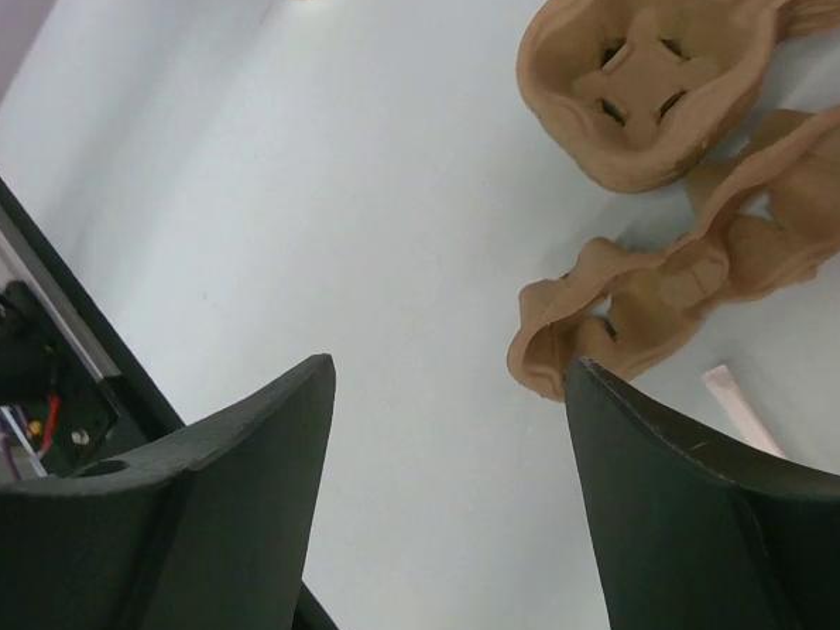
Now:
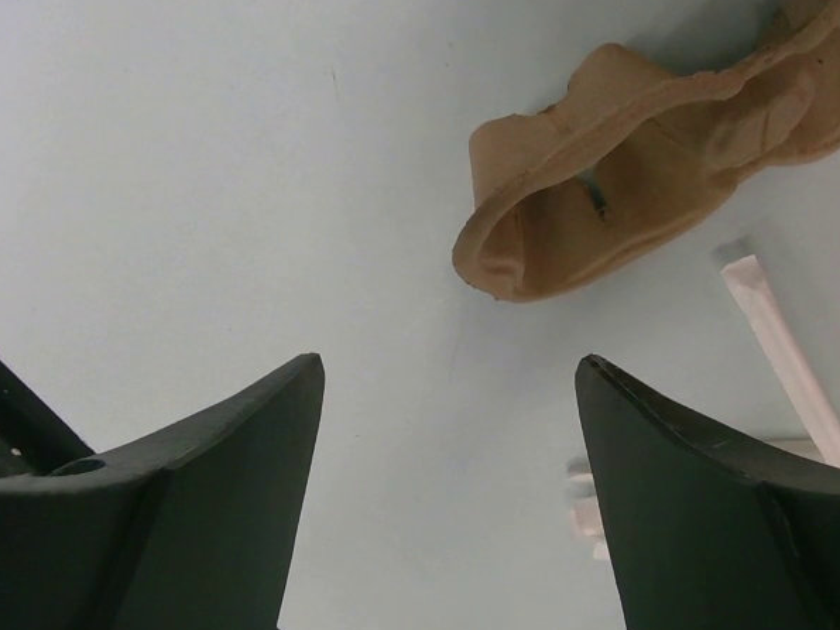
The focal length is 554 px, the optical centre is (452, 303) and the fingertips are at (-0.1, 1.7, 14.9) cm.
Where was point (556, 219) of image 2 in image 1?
[584, 344]
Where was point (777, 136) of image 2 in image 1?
[711, 285]
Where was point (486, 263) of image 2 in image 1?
[529, 368]
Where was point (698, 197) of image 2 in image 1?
[677, 326]
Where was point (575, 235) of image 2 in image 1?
[597, 354]
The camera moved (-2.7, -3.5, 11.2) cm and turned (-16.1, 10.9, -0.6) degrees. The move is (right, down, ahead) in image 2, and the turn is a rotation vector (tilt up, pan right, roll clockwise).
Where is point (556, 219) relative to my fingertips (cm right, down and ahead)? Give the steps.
Same point in image 1: (584, 344)
Lens distortion: small
With the camera's turn undone = (584, 344) rotated by (16.1, -10.9, 0.6) degrees = (477, 188)
Disparity in x = 477 − 556 = -79 px
Pixels from centre = 477 − 452 = 25 px
Depth = (focal length × move right − pixels from centre × move ahead) ÷ disparity = (554 × (-2.7) − 25 × 11.2) ÷ (-79) = (-1495.8 − 280) ÷ (-79) = -1775.8 ÷ (-79) = 22.5 cm
Right of the camera = (x − centre x) × depth ÷ focal length = (556 − 452) × 22.5 ÷ 554 = 4.2 cm
Down from the camera = (y − centre y) × depth ÷ focal length = (219 − 303) × 22.5 ÷ 554 = -3.4 cm
From the fingertips = (right, down, depth) − fingertips = (4.2, -3.4, 22.5) − (-0.1, 1.7, 14.9) = (4.3, -5.1, 7.6) cm
Between the fingers? no
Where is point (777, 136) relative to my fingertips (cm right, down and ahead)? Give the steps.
Same point in image 1: (711, 285)
Lens distortion: small
With the camera's turn undone = (711, 285) rotated by (16.1, -10.9, 0.6) degrees = (601, 132)
Disparity in x = 601 − 777 = -176 px
Pixels from centre = 601 − 452 = 149 px
Depth = (focal length × move right − pixels from centre × move ahead) ÷ disparity = (554 × (-2.7) − 149 × 11.2) ÷ (-176) = (-1495.8 − 1668.8) ÷ (-176) = -3164.6 ÷ (-176) = 18.0 cm
Right of the camera ≈ 10.7 cm
Down from the camera ≈ -5.5 cm
From the fingertips = (right, down, depth) − fingertips = (10.7, -5.5, 18.0) − (-0.1, 1.7, 14.9) = (10.8, -7.2, 3.1) cm
Between the fingers? no
